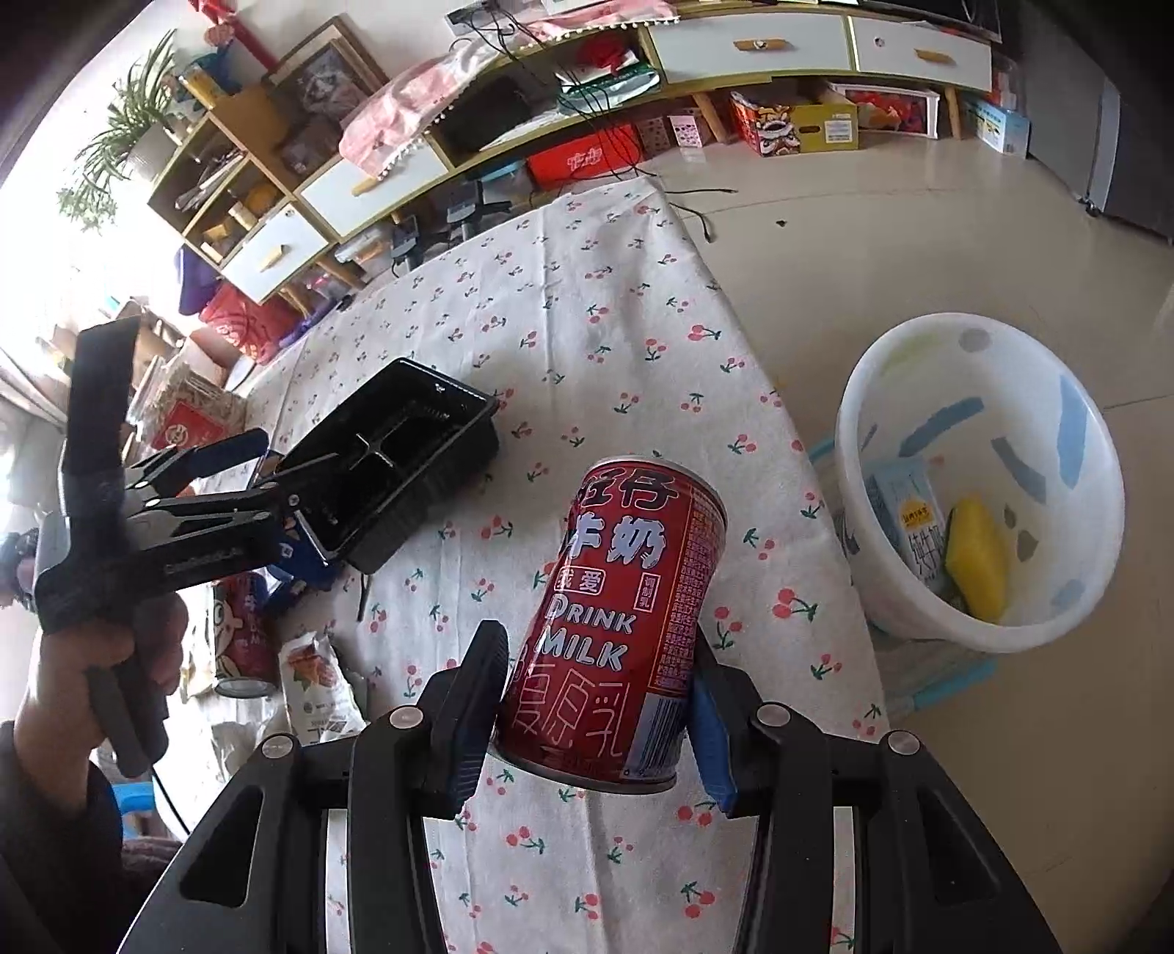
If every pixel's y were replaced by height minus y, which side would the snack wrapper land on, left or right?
left
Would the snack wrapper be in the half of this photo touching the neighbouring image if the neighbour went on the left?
yes
